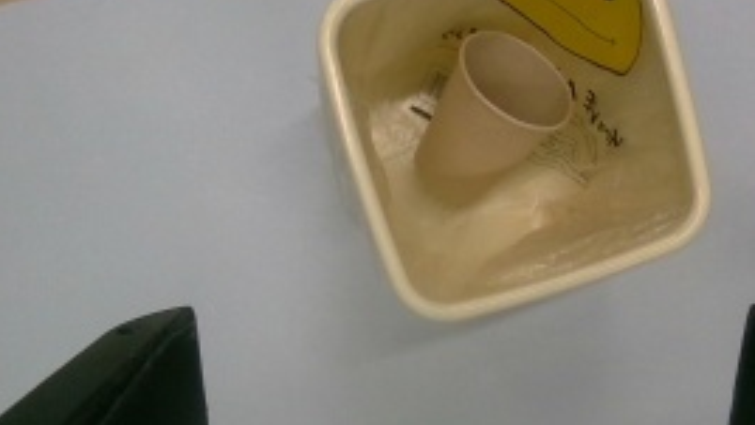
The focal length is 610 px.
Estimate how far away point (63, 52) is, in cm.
38.3
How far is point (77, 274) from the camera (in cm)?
40.2
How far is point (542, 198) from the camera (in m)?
0.408
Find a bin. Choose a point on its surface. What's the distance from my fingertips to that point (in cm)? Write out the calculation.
Where the fingertips would meet: pixel (460, 336), depth ≈ 11.4 cm
Bin: pixel (364, 156), depth ≈ 27.7 cm
Ahead = object depth − fingertip depth = 27.7 − 11.4 = 16.3 cm
Right of the fingertips ≈ -3.0 cm
Down from the fingertips ≈ -7.1 cm
Total distance = √(ahead² + right² + down²) = √(16.3² + (-3.0)² + (-7.1)²) = 18.0 cm
